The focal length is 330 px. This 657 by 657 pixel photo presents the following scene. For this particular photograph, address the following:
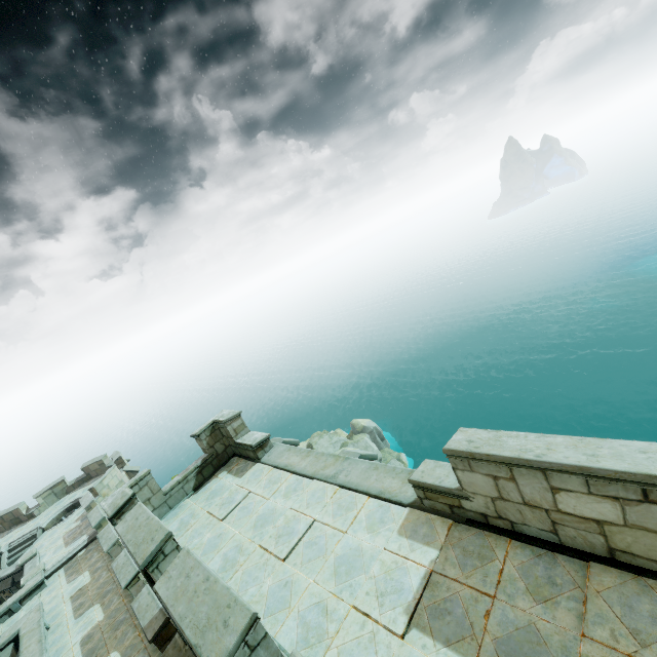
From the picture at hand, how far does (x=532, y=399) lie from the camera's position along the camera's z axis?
1966 inches

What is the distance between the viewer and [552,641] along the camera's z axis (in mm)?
3475

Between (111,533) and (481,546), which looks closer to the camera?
(481,546)

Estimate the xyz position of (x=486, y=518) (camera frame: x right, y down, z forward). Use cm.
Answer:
(233, 281, 486)

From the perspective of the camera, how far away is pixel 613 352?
2014 inches

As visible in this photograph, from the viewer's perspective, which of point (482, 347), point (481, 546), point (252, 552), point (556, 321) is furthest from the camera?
point (482, 347)

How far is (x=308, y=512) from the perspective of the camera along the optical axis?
6.80 meters

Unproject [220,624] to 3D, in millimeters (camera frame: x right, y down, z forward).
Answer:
(-1263, 3455, 3832)

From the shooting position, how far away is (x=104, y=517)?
1788 cm

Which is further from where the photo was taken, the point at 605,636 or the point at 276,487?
the point at 276,487

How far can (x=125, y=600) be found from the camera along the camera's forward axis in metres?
14.1

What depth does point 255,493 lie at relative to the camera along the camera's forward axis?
830 cm

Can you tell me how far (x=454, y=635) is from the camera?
3898mm

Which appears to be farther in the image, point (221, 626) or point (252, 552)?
point (252, 552)

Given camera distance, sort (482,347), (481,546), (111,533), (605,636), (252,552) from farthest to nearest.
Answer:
(482,347)
(111,533)
(252,552)
(481,546)
(605,636)

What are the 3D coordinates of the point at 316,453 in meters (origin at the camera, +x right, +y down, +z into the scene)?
(-0.31, 3.27, 8.61)

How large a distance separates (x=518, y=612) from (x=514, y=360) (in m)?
59.6

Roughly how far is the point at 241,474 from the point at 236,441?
1.06 m

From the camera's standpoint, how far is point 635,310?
5331 centimetres

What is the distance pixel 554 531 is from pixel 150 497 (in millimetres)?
9363

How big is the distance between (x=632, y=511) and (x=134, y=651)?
52.2ft

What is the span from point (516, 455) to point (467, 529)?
1754 mm

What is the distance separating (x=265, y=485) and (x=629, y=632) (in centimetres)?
700
